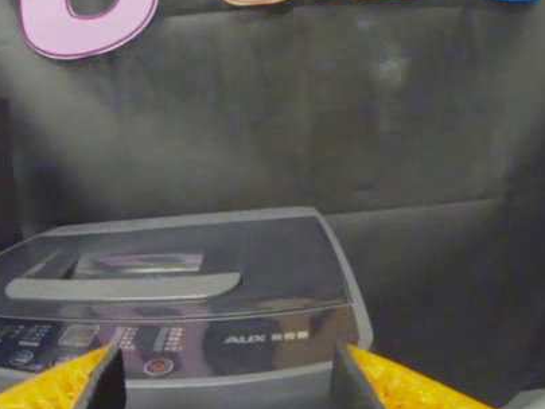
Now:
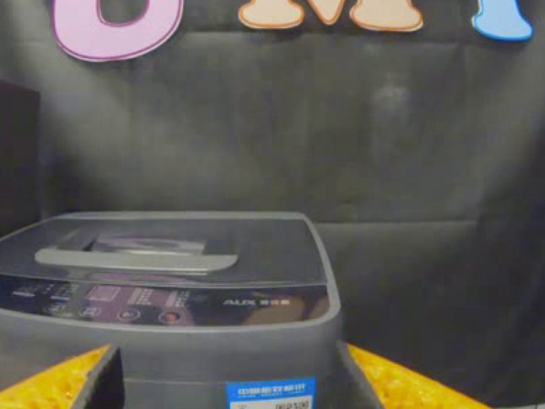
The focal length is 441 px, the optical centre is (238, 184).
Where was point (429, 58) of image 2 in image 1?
[434, 25]
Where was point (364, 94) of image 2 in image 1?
[367, 69]
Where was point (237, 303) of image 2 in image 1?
[240, 340]
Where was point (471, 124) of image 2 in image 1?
[488, 95]
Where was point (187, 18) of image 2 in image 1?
[165, 2]
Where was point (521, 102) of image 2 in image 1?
[538, 68]
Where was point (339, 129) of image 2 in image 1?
[345, 111]
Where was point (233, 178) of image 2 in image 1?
[233, 173]
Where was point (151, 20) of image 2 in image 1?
[125, 8]
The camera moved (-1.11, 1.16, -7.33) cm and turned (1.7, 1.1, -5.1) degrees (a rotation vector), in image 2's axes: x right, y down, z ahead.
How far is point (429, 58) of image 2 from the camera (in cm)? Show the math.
In image 1: (434, 25)
Lens distortion: too large to triangulate
Estimated depth ≈ 69.9 cm
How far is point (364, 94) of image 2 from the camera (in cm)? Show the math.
In image 1: (367, 69)
Lens distortion: too large to triangulate
Estimated depth ≈ 70.4 cm
